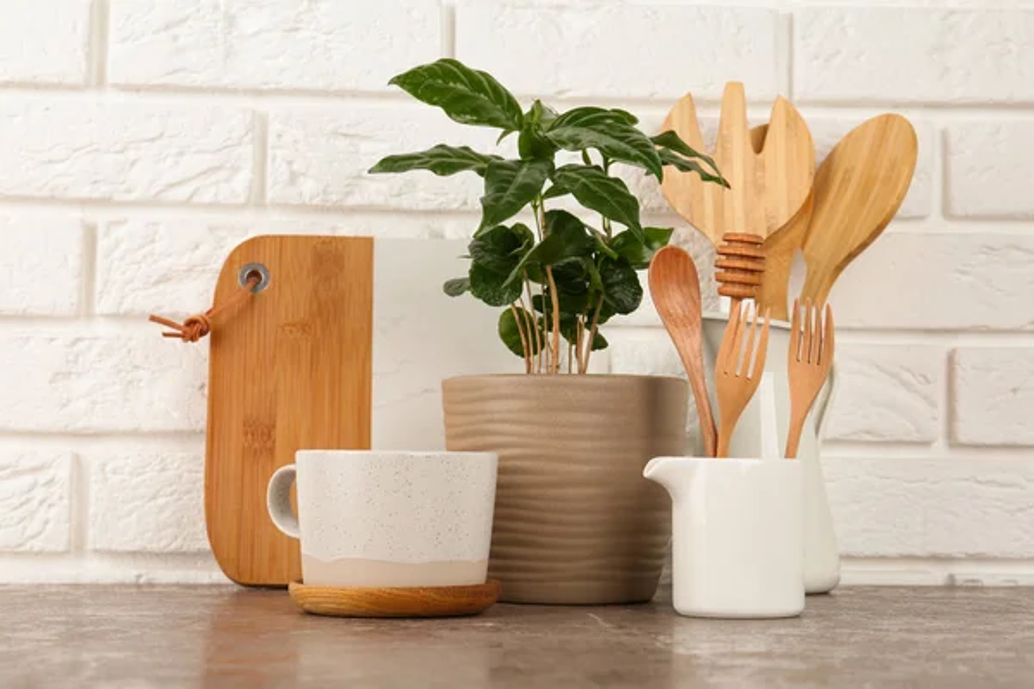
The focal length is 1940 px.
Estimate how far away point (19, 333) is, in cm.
113.0
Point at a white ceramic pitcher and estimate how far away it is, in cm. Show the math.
Location: (807, 448)
Endpoints: (724, 314), (838, 583)
Size in the image = √((838 - 724)² + (583 - 314)²) = 292 px
Physical size ≈ 16.1 cm
Distance = focal length × physical size / size in the image = 1940 × 16.1 / 292 = 107.0 cm
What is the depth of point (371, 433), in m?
1.113
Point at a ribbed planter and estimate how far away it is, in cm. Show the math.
Location: (573, 479)
Endpoints: (538, 376), (612, 602)
Size in the image = √((612 - 538)² + (602 - 376)²) = 238 px
Physical size ≈ 12.2 cm
Distance = focal length × physical size / size in the image = 1940 × 12.2 / 238 = 99.4 cm
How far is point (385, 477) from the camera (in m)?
0.938
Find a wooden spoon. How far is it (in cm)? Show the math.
Location: (685, 326)
Endpoints: (666, 247), (714, 455)
Size in the image = √((714 - 666)² + (455 - 247)²) = 213 px
Physical size ≈ 11.1 cm
Distance = focal length × physical size / size in the image = 1940 × 11.1 / 213 = 101.1 cm
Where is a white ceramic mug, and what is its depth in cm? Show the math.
Location: (388, 515)
Endpoints: (269, 510), (490, 521)
Size in the image = √((490 - 269)² + (521 - 510)²) = 221 px
Physical size ≈ 10.7 cm
Distance = focal length × physical size / size in the image = 1940 × 10.7 / 221 = 93.9 cm
